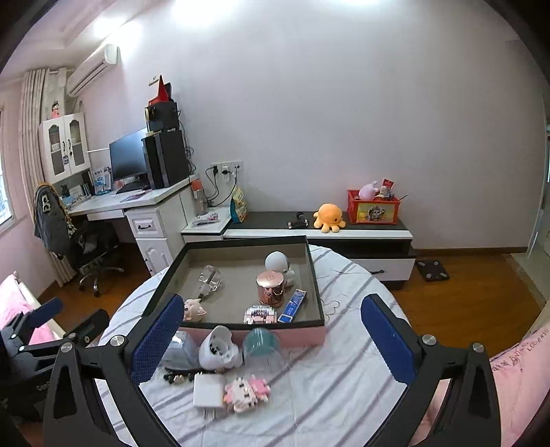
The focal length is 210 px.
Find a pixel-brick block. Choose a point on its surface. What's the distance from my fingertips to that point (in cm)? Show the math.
Where the fingertips would meet: pixel (272, 294), depth ≈ 12.9 cm
Pixel-brick block: pixel (260, 315), depth ≈ 31.3 cm
Forward = object depth - fingertip depth = 31.3 - 12.9 = 18.4 cm
Right of the fingertips ≈ -1.8 cm
Down from the fingertips ≈ 8.6 cm
Total distance = √(forward² + right² + down²) = √(18.4² + (-1.8)² + 8.6²) = 20.4 cm
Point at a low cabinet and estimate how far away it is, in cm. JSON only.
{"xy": [344, 234], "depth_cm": 116.5}
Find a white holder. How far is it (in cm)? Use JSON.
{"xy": [218, 347], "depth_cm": 24.6}
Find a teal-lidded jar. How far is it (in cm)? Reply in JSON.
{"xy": [262, 344], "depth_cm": 22.9}
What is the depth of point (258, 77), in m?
1.119
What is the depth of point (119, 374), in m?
0.044
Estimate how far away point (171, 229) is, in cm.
123.3
